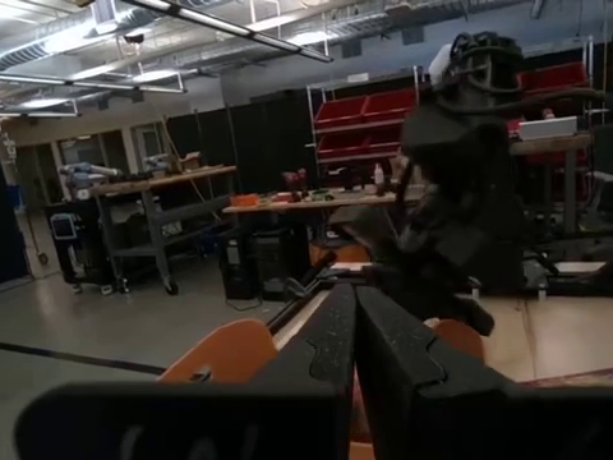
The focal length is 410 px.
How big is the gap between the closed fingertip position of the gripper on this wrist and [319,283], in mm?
802

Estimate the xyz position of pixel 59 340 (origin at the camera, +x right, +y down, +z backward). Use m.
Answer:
(-1.811, 0.812, -3.074)

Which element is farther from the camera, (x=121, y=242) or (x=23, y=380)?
(x=121, y=242)

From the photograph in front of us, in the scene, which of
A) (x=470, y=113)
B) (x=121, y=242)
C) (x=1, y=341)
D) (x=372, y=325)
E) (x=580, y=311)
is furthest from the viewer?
(x=121, y=242)

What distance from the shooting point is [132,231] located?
401.5 cm

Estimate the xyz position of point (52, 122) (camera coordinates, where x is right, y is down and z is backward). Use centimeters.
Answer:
(-329.7, -140.6, -548.5)

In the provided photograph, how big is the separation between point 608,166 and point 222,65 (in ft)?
14.742

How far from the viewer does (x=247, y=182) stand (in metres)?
4.497

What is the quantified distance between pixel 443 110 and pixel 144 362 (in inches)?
104.77

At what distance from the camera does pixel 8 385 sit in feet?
8.227

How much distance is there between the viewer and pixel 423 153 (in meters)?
0.338

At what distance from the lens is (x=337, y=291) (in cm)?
9.8

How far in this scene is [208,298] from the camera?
3.580 meters

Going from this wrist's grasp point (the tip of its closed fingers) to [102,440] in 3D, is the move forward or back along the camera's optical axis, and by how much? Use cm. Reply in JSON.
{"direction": "back", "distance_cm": 7.4}

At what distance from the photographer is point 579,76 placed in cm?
327.5

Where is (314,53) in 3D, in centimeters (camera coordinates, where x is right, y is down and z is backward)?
(10.9, -221.9, -519.5)

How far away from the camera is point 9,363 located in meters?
2.807

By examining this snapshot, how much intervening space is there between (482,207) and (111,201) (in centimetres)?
409.7

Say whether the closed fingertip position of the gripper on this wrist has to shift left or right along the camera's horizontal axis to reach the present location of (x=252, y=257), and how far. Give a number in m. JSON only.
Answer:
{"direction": "left", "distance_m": 0.463}

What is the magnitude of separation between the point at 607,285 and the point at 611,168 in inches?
98.20

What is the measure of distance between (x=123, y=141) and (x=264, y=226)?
115.76 inches

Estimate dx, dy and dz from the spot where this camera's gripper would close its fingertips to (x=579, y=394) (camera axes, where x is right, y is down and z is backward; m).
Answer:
(0.009, -0.006, 0.075)

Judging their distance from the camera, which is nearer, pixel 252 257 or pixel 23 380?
pixel 23 380

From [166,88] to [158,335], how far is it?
12.005ft

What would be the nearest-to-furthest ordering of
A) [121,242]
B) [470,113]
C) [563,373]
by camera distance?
[470,113] → [563,373] → [121,242]

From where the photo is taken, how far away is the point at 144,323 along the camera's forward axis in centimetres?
319.6

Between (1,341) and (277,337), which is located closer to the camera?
(277,337)
